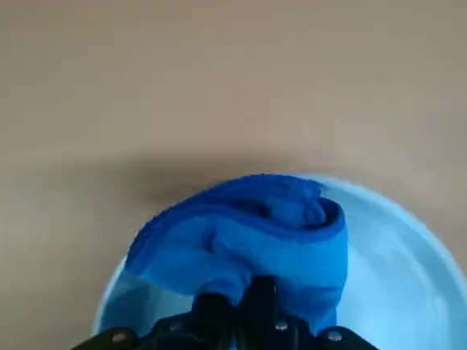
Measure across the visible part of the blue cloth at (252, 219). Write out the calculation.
Physical size ≈ 6.0 cm
Endpoints: (229, 298), (266, 174)
Size in pixels = √((266 - 229)² + (298 - 174)²) = 129 px
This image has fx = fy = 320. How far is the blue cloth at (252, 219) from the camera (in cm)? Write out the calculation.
Depth = focal length × physical size / size in pixels = 320 × 6.0 / 129 = 14.9 cm
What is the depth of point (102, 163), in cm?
18.1
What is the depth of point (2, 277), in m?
0.184
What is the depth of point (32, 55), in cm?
17.8
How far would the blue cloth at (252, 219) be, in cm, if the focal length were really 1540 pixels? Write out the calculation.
Depth = focal length × physical size / size in pixels = 1540 × 6.0 / 129 = 71.6 cm
